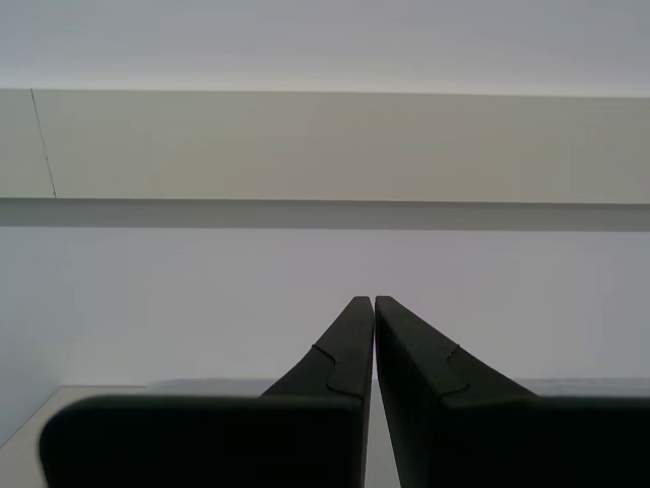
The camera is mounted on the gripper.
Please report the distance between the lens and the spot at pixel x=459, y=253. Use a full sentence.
The camera sees the spot at pixel x=459, y=253 at a depth of 50.7 cm.

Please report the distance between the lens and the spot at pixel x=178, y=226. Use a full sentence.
The camera sees the spot at pixel x=178, y=226 at a depth of 49.6 cm.

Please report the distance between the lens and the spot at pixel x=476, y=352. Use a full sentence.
The camera sees the spot at pixel x=476, y=352 at a depth of 55.6 cm.

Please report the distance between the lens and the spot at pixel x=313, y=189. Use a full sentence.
The camera sees the spot at pixel x=313, y=189 at a depth of 43.4 cm.

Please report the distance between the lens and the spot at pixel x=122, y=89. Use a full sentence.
The camera sees the spot at pixel x=122, y=89 at a depth of 40.2 cm.

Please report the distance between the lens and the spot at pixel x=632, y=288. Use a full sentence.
The camera sees the spot at pixel x=632, y=288 at a depth of 52.2 cm.

